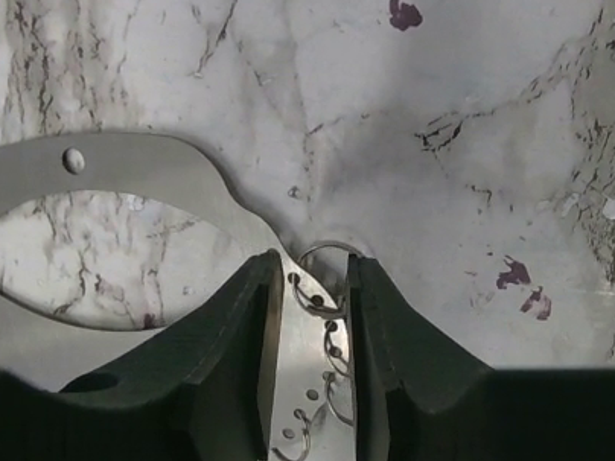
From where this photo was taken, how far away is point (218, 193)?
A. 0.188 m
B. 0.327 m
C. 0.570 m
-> A
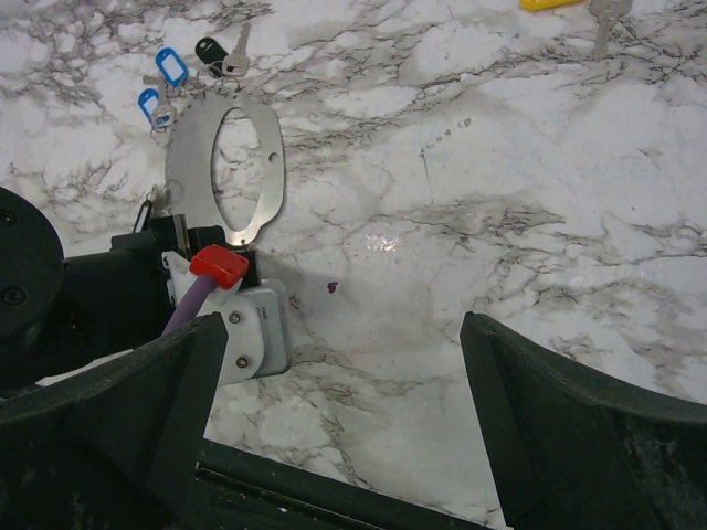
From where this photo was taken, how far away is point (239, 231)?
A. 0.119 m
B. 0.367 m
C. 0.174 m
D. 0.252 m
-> B
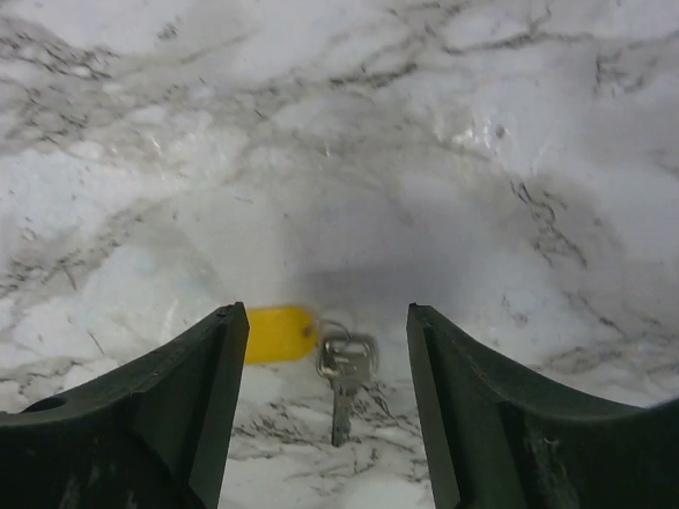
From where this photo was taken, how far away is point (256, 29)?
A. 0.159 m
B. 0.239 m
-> A
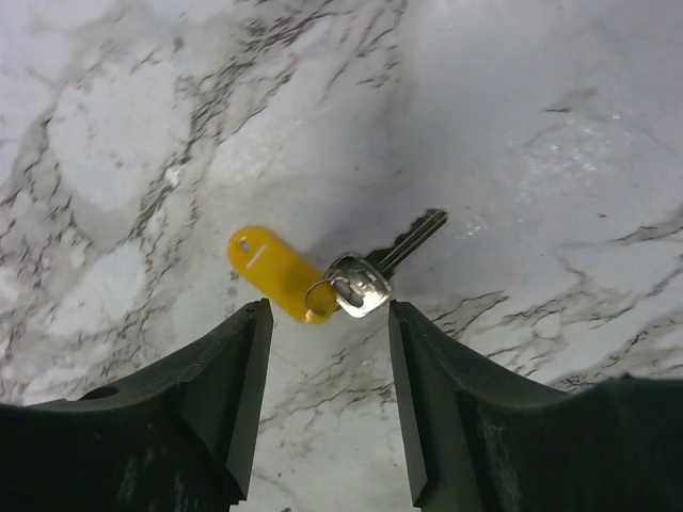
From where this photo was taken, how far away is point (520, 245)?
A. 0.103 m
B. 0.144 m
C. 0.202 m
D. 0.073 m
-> B
